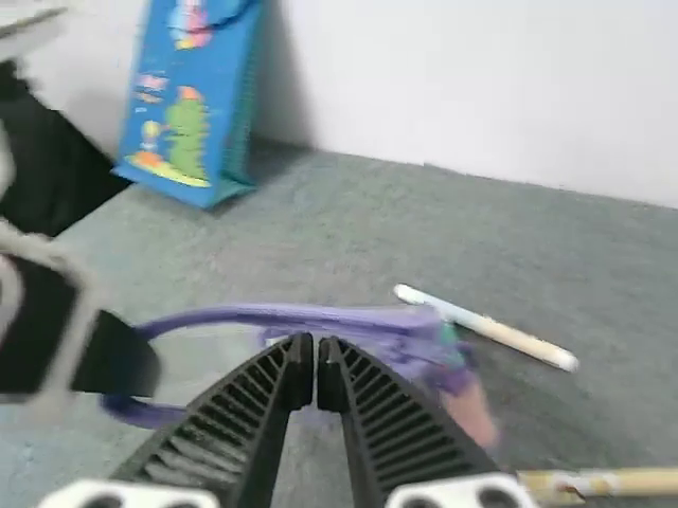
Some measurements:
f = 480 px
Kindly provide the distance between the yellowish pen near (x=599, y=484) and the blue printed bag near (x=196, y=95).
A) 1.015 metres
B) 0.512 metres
B)
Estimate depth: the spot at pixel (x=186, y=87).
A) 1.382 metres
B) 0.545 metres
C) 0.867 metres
B)
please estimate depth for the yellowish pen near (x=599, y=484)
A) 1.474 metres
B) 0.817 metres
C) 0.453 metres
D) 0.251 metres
D)
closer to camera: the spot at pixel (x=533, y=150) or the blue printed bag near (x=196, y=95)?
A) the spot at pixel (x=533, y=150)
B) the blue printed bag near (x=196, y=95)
A)
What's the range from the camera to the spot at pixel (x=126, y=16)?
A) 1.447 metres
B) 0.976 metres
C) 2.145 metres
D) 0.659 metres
D)
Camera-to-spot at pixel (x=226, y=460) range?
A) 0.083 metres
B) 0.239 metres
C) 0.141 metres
A)
